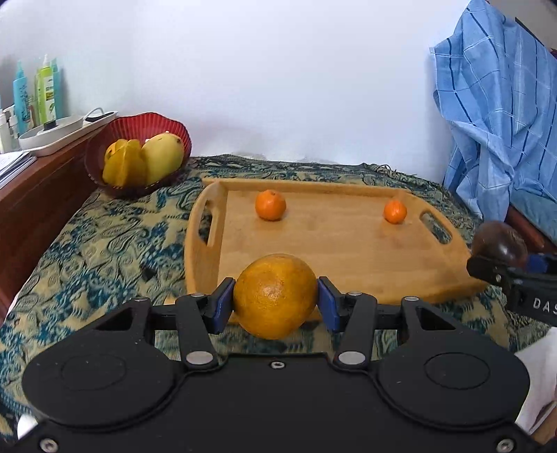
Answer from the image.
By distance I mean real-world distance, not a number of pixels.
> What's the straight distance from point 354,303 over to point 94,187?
54.3 centimetres.
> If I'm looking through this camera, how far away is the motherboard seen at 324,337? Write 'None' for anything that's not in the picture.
None
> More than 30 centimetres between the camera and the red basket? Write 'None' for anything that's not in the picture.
Yes.
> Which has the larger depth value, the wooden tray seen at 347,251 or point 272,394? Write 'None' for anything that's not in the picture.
The wooden tray seen at 347,251.
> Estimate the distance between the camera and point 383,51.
53.8 centimetres.
